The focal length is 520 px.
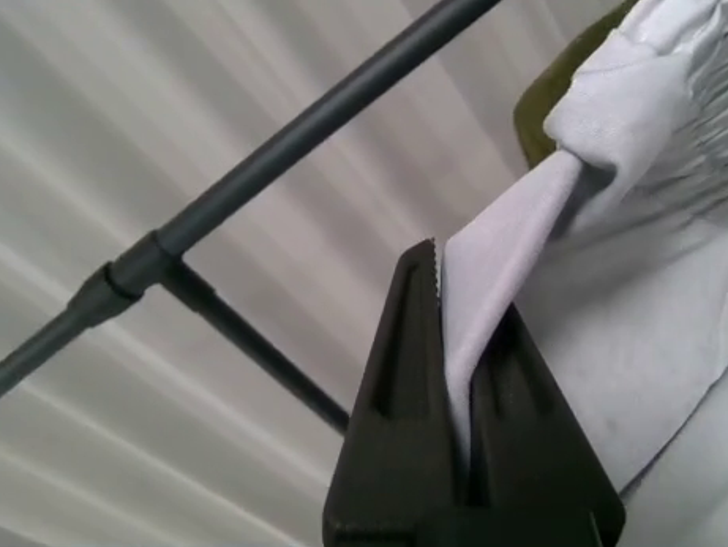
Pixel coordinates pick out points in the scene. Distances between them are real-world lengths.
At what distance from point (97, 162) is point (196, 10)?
0.285 m

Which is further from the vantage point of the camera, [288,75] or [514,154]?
[514,154]

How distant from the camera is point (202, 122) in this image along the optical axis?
84.2 centimetres

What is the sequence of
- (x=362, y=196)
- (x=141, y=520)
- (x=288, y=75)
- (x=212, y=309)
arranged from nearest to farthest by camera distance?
(x=212, y=309) → (x=288, y=75) → (x=362, y=196) → (x=141, y=520)

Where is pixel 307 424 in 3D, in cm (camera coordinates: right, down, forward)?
(-13.7, 37.6, 127.1)

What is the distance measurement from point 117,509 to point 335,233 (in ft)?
2.840

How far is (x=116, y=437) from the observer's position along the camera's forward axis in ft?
3.722

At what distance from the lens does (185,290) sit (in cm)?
39.4

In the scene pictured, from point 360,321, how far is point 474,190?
1.263 ft

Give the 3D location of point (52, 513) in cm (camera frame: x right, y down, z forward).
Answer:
(-71.5, 55.3, 120.7)

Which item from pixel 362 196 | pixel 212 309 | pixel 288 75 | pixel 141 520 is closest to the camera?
pixel 212 309

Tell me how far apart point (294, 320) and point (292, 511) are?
627 mm

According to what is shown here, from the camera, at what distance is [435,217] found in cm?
106.4

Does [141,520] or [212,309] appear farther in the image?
[141,520]

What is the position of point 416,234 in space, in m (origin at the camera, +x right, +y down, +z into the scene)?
(0.113, -0.080, 1.063)

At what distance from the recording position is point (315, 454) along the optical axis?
1329 mm

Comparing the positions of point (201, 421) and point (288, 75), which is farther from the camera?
point (201, 421)

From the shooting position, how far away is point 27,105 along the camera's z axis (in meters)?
0.776

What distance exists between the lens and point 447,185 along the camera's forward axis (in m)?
1.035

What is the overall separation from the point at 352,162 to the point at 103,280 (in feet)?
2.150

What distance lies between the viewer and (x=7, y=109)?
0.773 m

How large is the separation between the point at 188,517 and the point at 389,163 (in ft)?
3.389

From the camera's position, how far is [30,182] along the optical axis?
0.821 metres
